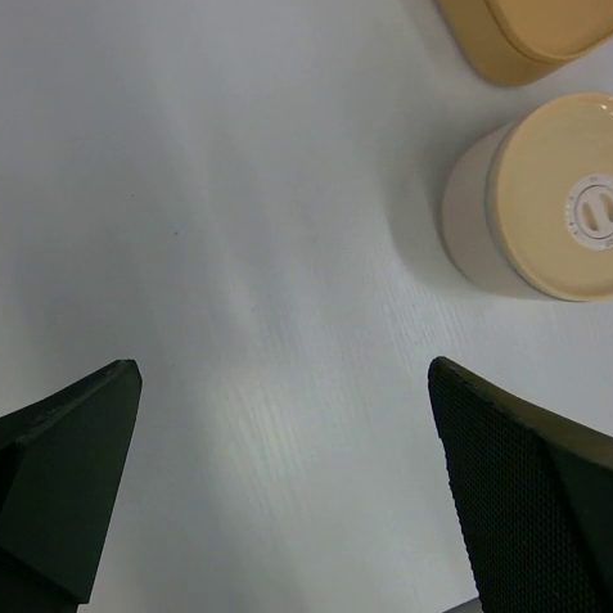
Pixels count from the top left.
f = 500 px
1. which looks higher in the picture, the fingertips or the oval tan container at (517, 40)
In the picture, the oval tan container at (517, 40) appears higher than the fingertips.
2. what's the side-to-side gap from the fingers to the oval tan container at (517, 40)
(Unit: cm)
The sideways correction needed to align the end effector with the oval tan container at (517, 40) is 13.5 cm right.
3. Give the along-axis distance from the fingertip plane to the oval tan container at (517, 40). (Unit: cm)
Looking down the gripper's axis, the fingertips are behind the oval tan container at (517, 40) by 22.1 cm.
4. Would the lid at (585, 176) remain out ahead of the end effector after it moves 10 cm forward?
yep
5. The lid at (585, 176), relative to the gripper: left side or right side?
From the hand's current position, the lid at (585, 176) is to the right.
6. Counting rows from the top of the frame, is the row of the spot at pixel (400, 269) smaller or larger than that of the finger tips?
The row number is smaller for the spot at pixel (400, 269).
